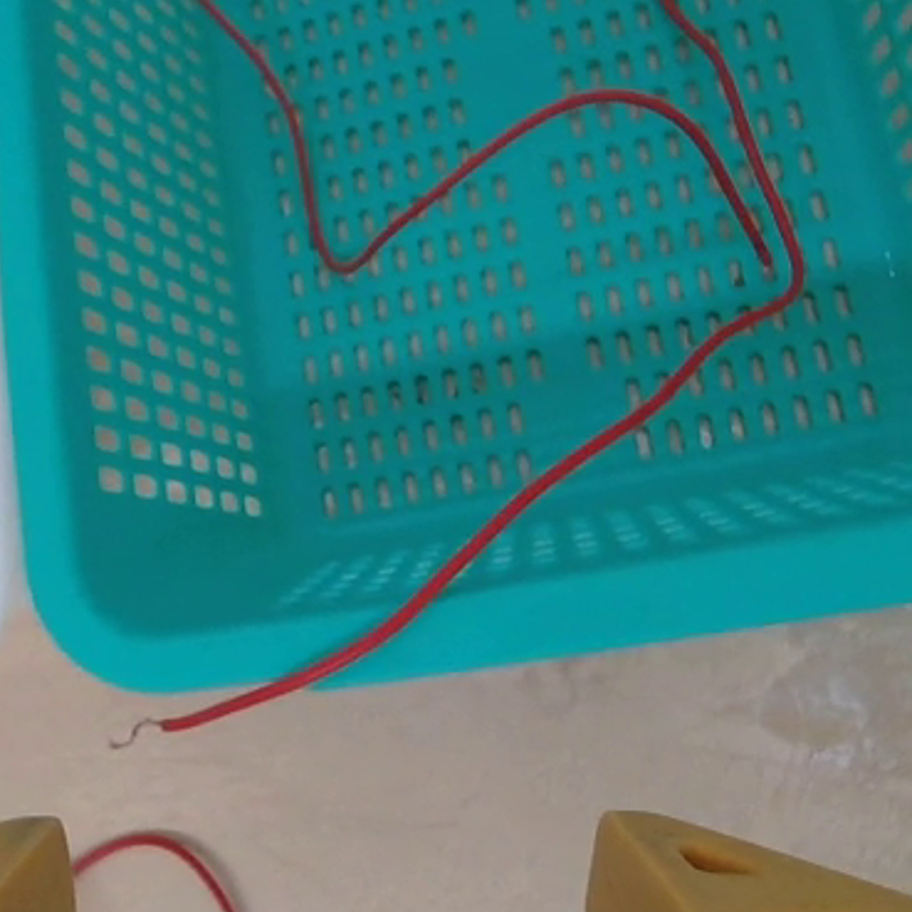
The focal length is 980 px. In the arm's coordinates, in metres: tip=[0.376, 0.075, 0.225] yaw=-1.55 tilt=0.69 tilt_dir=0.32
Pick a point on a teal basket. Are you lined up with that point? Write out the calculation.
Teal basket: pixel (260, 438)
Spot straight below the gripper: (501, 742)
Offset right in the image ~ -0.074 m
Offset up in the image ~ 0.097 m
Image right, in the arm's axes = (cos(yaw), sin(yaw)) = (cos(-1.55), sin(-1.55)) = (0.021, -1.000)
Image up, in the arm's axes = (-sin(yaw), cos(yaw)) = (1.000, 0.021)
Move = offset right * image right + offset up * image up = -0.074 * (0.021, -1.000) + 0.097 * (1.000, 0.021) = (0.095, 0.076) m
Target = tip + move = (0.376, 0.075) + (0.095, 0.076) = (0.471, 0.151) m
Distance to move = sqrt(0.095**2 + 0.076**2) = 0.122 m
Lined up (within 0.02 m)? 0.122 >= 0.02, so no
